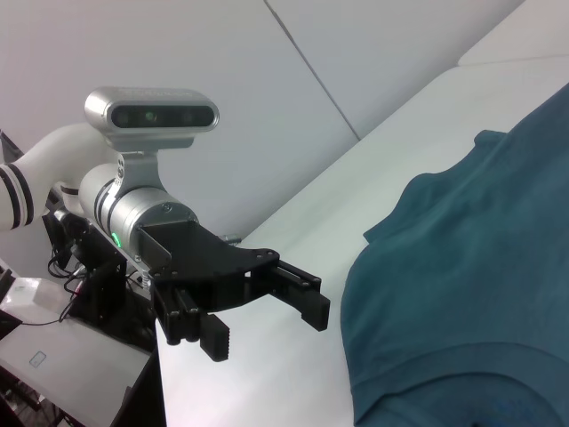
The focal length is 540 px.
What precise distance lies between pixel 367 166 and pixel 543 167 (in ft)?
0.959

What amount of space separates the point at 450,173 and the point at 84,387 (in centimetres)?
171.7

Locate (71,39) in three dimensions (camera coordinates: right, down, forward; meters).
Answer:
(-0.287, -0.231, 0.713)

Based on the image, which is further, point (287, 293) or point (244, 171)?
point (244, 171)

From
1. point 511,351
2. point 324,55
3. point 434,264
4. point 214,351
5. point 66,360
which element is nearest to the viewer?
point 214,351

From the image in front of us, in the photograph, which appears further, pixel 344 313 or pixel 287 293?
pixel 344 313

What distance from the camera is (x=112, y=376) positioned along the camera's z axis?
1895 mm

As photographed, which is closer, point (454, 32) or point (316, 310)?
point (316, 310)

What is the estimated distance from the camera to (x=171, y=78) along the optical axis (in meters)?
0.762

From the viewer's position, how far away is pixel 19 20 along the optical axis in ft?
2.277

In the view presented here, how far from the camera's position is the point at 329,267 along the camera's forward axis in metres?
0.569

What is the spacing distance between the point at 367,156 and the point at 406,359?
0.419 metres

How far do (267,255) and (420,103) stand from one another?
504mm

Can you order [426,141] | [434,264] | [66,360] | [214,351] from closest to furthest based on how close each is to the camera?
[214,351] → [434,264] → [426,141] → [66,360]

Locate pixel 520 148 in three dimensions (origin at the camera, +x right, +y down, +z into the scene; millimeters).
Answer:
(208, -61, 492)

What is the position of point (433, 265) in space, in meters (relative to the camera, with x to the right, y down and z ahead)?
(0.118, 0.041, 0.445)

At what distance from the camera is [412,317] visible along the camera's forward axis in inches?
16.42

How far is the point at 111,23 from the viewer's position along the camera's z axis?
72.1 cm

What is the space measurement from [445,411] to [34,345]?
179.7 centimetres

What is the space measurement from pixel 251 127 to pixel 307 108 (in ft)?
0.299

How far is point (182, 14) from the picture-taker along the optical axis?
0.747m

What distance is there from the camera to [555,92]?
0.557 meters

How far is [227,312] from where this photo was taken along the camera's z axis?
0.642 metres
